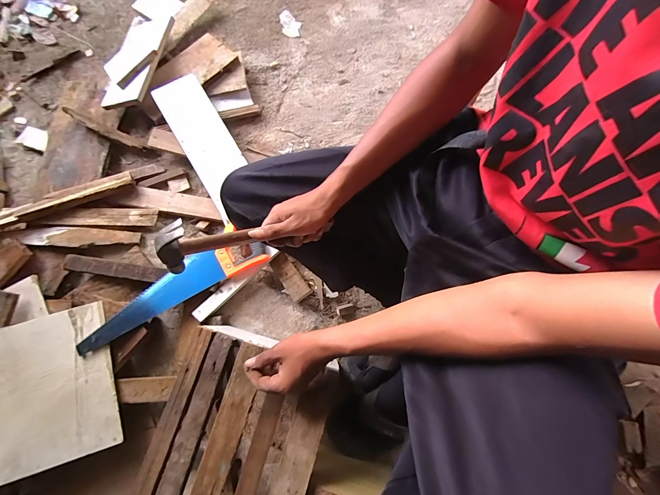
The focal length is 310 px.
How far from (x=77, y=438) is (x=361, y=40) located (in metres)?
1.180

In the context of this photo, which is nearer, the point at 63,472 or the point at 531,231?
the point at 531,231

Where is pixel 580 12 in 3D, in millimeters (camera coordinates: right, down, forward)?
(171, -161, 211)

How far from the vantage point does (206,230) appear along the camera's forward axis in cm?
76.2

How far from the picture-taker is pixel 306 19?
3.081 feet

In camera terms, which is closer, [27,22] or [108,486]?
[108,486]

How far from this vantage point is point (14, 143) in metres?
0.799

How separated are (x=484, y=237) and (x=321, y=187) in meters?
0.225

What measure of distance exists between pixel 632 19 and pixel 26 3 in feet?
4.776

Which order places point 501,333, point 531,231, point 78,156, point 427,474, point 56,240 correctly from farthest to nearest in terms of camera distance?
point 78,156, point 56,240, point 531,231, point 501,333, point 427,474

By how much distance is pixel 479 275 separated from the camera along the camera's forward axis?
363mm

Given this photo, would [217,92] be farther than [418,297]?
Yes

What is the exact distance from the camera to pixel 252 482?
464 mm

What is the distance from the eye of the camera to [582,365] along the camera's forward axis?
282mm

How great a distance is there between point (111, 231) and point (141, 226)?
0.062m

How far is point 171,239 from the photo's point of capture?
1.258 ft

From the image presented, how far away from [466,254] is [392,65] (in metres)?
0.757

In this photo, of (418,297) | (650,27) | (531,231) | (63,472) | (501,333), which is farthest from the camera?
(63,472)

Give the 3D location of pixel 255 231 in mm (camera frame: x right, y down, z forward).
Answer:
(-106, -23, 438)

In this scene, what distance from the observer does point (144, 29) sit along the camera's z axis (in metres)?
0.876

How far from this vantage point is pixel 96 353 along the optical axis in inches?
23.72

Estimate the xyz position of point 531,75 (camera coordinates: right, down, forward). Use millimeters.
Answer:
(167, -143, 255)

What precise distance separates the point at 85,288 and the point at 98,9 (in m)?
0.877
